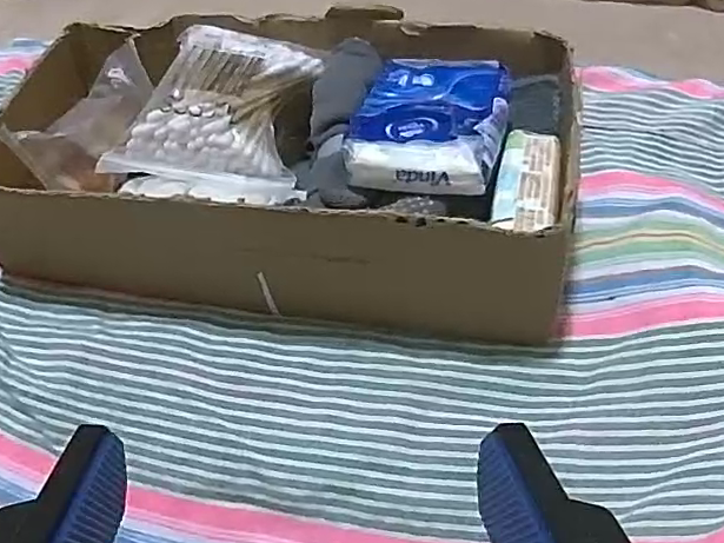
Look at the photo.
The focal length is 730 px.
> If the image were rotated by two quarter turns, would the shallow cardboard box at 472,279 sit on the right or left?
left
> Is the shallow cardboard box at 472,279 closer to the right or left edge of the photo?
right
